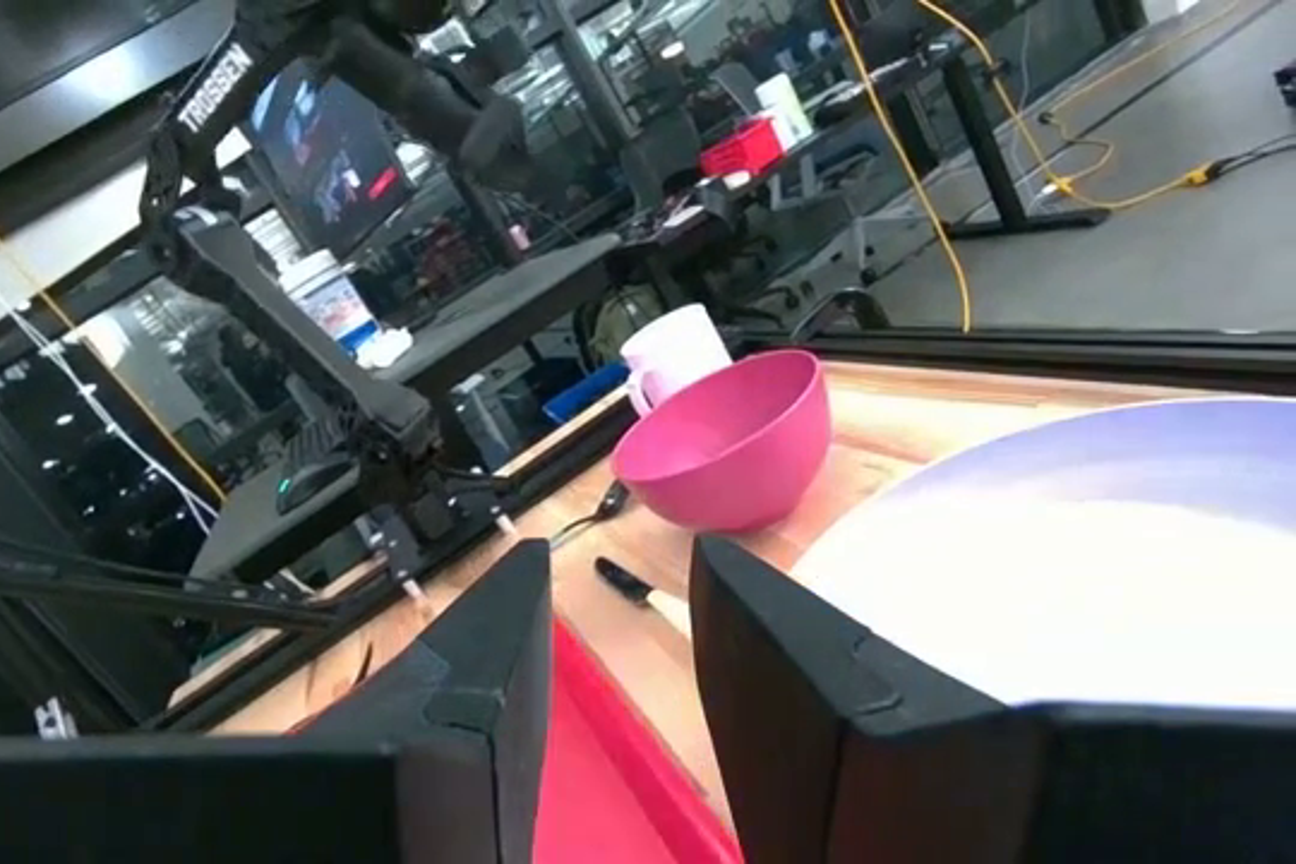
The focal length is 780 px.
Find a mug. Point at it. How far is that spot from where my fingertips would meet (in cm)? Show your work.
Where the fingertips would meet: at (617, 566), depth ≈ 10.9 cm
Mug: at (675, 351), depth ≈ 67.2 cm
Ahead = object depth - fingertip depth = 67.2 - 10.9 = 56.3 cm
Right of the fingertips ≈ 10.5 cm
Down from the fingertips ≈ -9.0 cm
Distance = √(ahead² + right² + down²) = √(56.3² + 10.5² + (-9.0)²) = 58.0 cm
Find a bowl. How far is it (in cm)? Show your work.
Location: (697, 478)
Opposite edges: (644, 502), (827, 402)
Apparent span = √((827 - 644)² + (502 - 402)²) = 209 px
True span ≈ 12.8 cm
Distance from the camera = focal length · true span / apparent span = 780 · 12.8 / 209 = 47.8 cm
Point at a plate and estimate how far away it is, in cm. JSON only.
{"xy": [1069, 562], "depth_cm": 34.3}
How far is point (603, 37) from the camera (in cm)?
358.3
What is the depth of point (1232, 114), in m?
2.847
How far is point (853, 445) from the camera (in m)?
0.539
